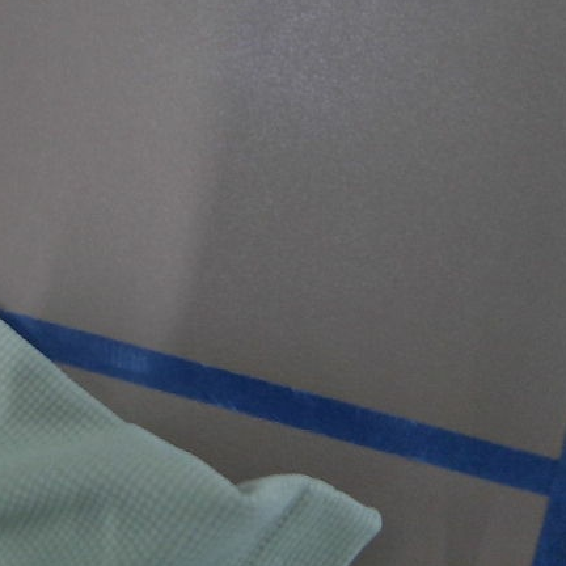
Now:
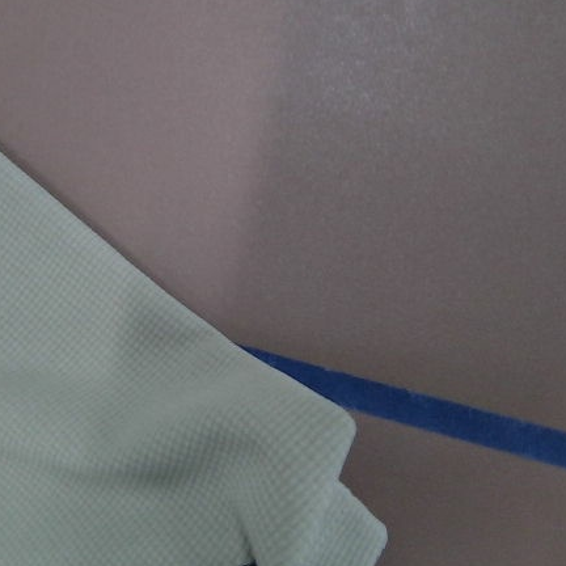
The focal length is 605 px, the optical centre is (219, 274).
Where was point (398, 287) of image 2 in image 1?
[284, 274]
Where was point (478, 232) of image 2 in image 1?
[370, 215]
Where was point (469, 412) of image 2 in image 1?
[357, 411]
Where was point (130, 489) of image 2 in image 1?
out of view
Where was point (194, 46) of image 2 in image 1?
[62, 0]
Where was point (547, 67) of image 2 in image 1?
[444, 37]
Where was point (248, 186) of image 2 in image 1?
[120, 159]
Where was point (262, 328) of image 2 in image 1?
[133, 319]
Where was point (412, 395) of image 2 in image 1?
[296, 393]
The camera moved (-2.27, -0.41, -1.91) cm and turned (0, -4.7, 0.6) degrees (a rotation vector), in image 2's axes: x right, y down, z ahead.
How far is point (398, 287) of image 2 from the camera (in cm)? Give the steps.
Match in image 1: (284, 274)
Lens distortion: small
With the camera's turn undone = (284, 274) rotated by (0, 4.7, -0.6) degrees = (335, 273)
Disparity in x = 335 − 398 = -63 px
Pixels from centre = 335 − 219 = 116 px
Depth = (focal length × move right − pixels from centre × move ahead) ÷ disparity = (605 × (-2.27) − 116 × (-1.91)) ÷ (-63) = (-1373.35 − (-221.56)) ÷ (-63) = -1151.79 ÷ (-63) = 18.3 cm
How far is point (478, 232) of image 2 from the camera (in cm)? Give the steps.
Match in image 1: (370, 215)
Lens distortion: small
With the camera's turn undone = (370, 215) rotated by (0, 4.7, -0.6) degrees = (423, 212)
Disparity in x = 423 − 478 = -55 px
Pixels from centre = 423 − 219 = 204 px
Depth = (focal length × move right − pixels from centre × move ahead) ÷ disparity = (605 × (-2.27) − 204 × (-1.91)) ÷ (-55) = (-1373.35 − (-389.64)) ÷ (-55) = -983.71 ÷ (-55) = 17.9 cm
